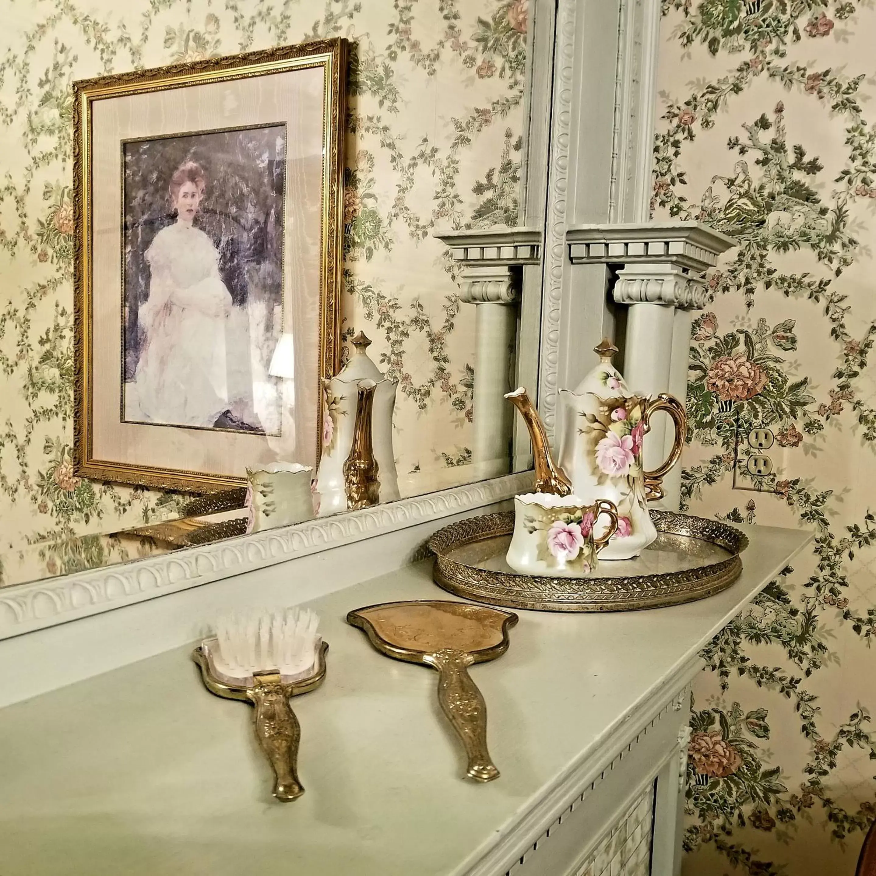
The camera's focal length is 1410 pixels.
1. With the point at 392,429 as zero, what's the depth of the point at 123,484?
Approx. -0.30 metres.
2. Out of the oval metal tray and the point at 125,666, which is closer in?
The point at 125,666.
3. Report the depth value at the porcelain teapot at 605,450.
Approx. 1.59 metres.
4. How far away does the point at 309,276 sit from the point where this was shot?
Approx. 1.46 metres.
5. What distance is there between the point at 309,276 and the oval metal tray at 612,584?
Approx. 0.44 metres.
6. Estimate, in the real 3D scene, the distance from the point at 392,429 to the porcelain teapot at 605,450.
Approx. 0.24 metres.
